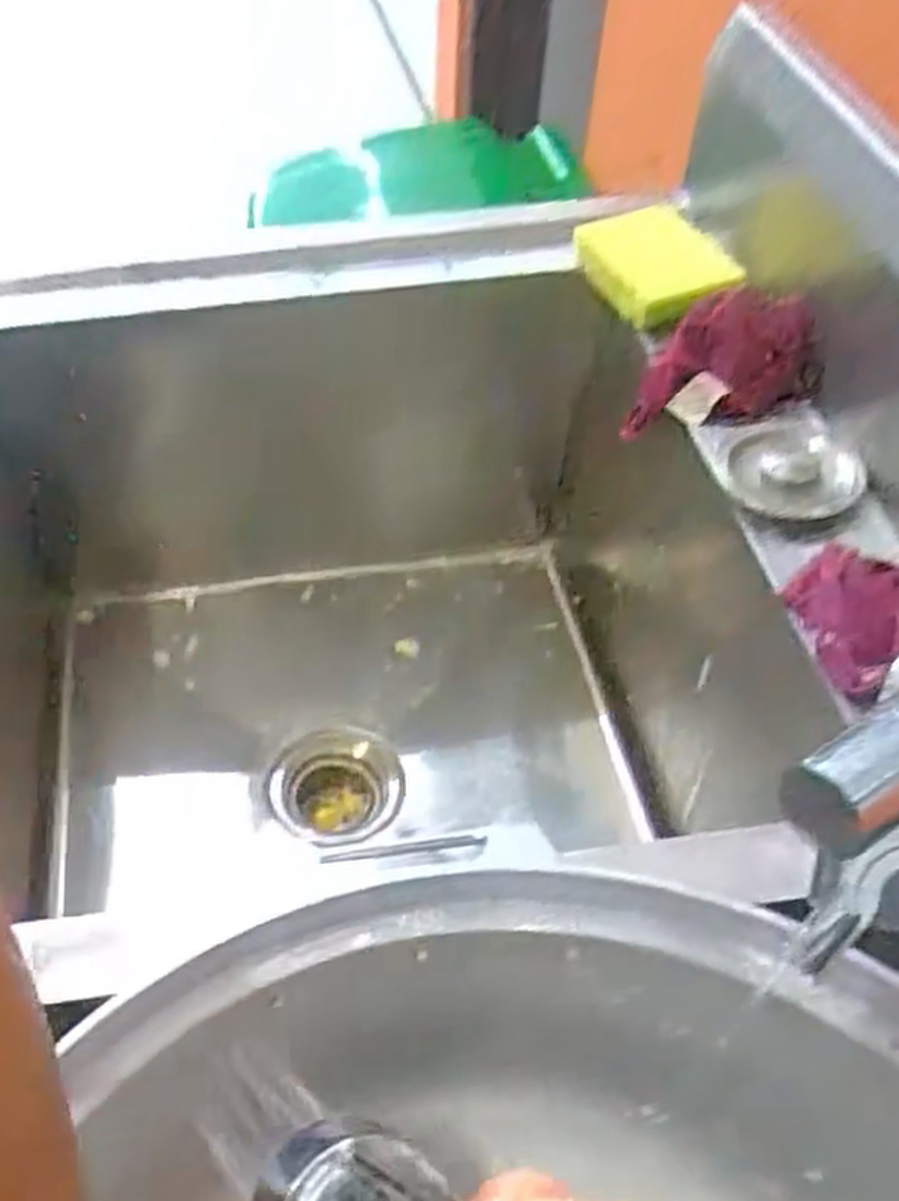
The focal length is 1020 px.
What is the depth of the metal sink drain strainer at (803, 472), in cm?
62.6
